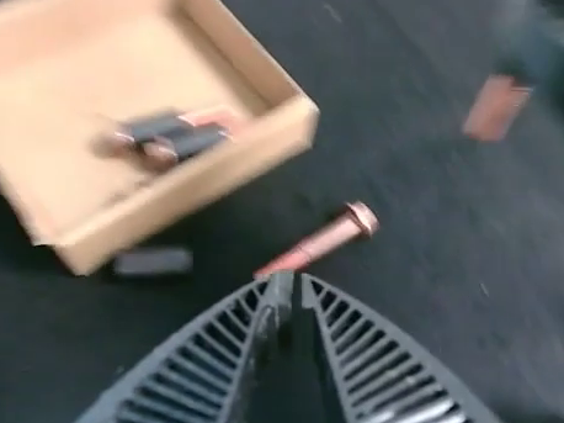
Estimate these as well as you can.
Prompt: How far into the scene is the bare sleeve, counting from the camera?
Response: Roughly 0.310 meters from the viewpoint.

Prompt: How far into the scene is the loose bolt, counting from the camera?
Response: Roughly 0.333 meters from the viewpoint.

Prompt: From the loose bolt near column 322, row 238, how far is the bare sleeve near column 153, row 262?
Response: roughly 0.096 meters

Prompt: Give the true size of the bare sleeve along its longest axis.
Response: Roughly 0.042 meters at its longest.

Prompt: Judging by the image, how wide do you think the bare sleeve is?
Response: About 0.017 meters.

